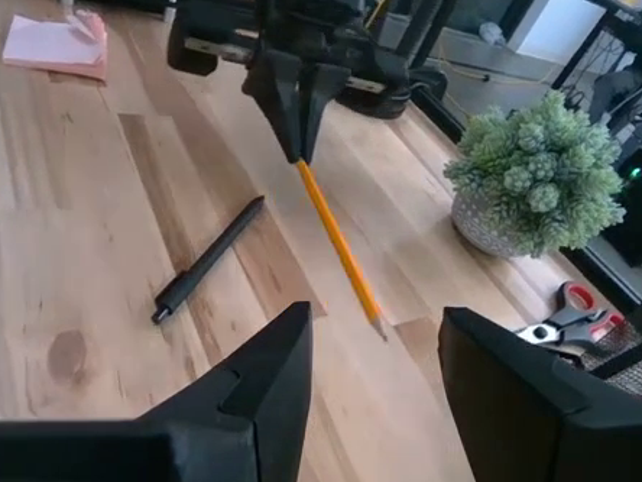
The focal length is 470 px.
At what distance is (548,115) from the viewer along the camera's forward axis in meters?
0.365

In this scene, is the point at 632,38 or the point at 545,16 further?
the point at 545,16

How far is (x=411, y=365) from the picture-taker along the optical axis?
30.8cm

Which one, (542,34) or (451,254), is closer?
(451,254)

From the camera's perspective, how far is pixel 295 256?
0.343 metres

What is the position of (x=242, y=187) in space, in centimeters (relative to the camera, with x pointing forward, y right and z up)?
(37.9, -6.3, 4.3)

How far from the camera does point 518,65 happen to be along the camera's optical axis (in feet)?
14.868

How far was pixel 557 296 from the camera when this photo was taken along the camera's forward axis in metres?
0.432

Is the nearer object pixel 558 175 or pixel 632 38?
pixel 558 175

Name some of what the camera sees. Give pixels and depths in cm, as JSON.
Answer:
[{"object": "green plant ball", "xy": [537, 172], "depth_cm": 34.7}]

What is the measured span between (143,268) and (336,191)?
192 millimetres

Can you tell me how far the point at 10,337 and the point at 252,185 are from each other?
0.203 metres

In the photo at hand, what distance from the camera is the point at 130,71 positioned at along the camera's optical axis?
442mm

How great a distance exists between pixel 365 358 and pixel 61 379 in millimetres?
168

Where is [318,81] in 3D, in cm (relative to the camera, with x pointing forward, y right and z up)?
(36.0, -0.1, 12.3)

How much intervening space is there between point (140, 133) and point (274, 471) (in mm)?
362

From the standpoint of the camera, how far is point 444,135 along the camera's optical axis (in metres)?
0.612

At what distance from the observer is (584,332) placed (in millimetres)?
395
